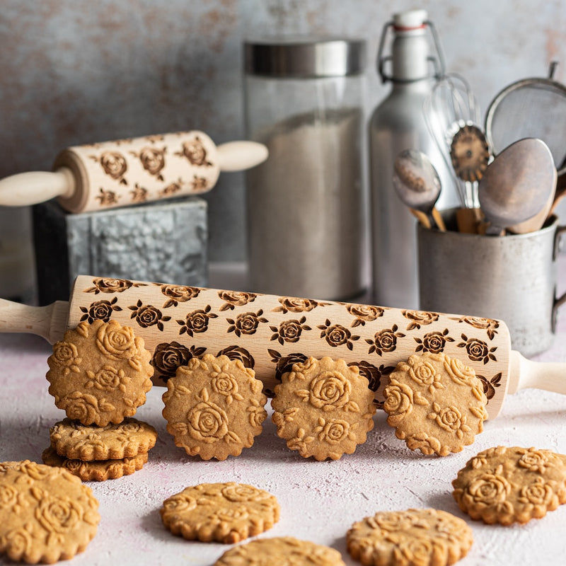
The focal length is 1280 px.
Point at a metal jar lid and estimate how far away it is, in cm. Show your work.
Location: (305, 57)
Opposite edges: (244, 57), (364, 57)
Size in the image = 364 - 244 = 120 px
Actual size ≈ 10.2 cm
Depth = focal length · actual size / size in the image = 1280 · 10.2 / 120 = 108.8 cm
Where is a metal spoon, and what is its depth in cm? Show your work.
Location: (517, 184)
Opposite edges: (486, 233), (543, 141)
Size in the image = √((543 - 486)² + (233 - 141)²) = 108 px
Actual size ≈ 7.8 cm
Depth = focal length · actual size / size in the image = 1280 · 7.8 / 108 = 92.4 cm
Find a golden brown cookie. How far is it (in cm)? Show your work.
Location: (219, 511)
Opposite edges: (161, 514), (279, 510)
Size in the image = √((279 - 161)² + (514 - 510)²) = 118 px
Actual size ≈ 7.4 cm
Depth = focal length · actual size / size in the image = 1280 · 7.4 / 118 = 80.3 cm
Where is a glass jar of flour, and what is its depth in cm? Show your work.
Location: (306, 168)
Opposite edges: (304, 41), (308, 296)
Size in the image = √((308 - 304)² + (296 - 41)²) = 255 px
Actual size ≈ 22.5 cm
Depth = focal length · actual size / size in the image = 1280 · 22.5 / 255 = 112.9 cm
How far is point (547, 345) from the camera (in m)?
1.029
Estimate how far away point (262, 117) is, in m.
1.133
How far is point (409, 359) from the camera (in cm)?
87.1
